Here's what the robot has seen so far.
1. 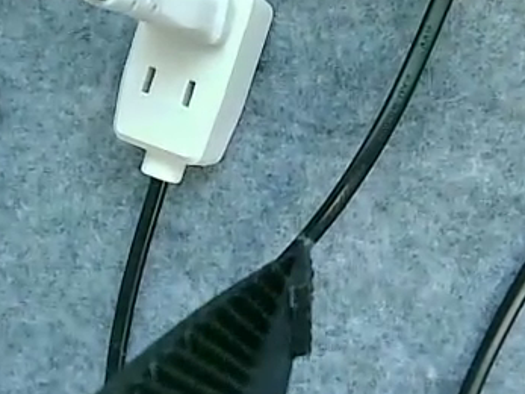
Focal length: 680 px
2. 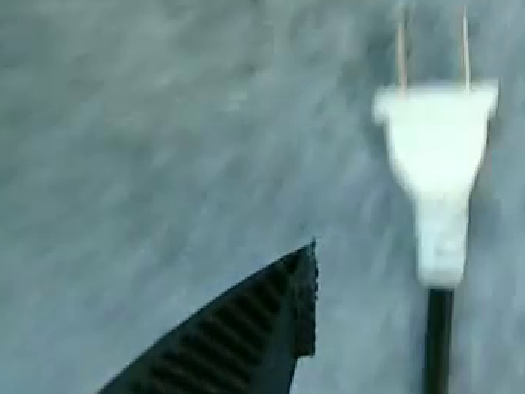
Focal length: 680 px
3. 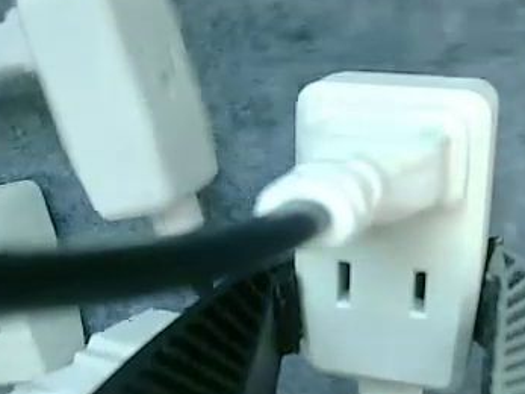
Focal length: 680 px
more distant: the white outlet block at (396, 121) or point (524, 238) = Point (524, 238).
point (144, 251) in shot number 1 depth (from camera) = 19.9 cm.
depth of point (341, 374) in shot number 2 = 16.3 cm.
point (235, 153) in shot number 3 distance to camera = 16.3 cm.
